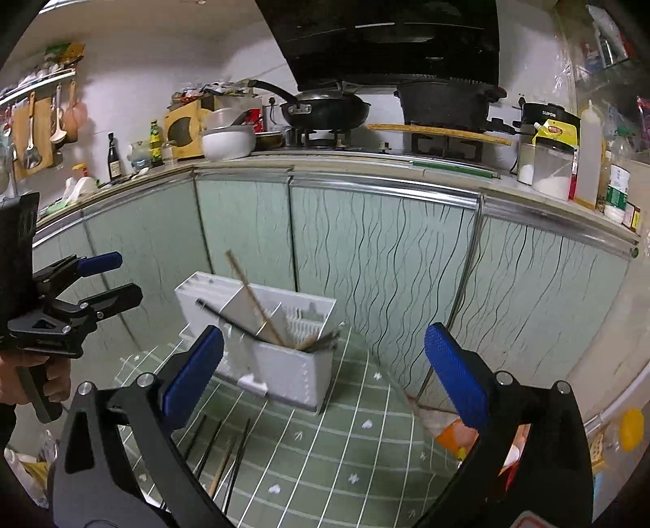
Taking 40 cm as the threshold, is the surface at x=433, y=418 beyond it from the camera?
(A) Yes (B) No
A

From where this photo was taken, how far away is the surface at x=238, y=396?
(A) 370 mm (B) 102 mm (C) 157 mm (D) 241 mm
A

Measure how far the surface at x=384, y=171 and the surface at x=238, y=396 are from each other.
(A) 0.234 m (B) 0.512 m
B

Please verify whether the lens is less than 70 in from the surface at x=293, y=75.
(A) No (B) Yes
B

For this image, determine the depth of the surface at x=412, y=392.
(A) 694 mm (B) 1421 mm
A

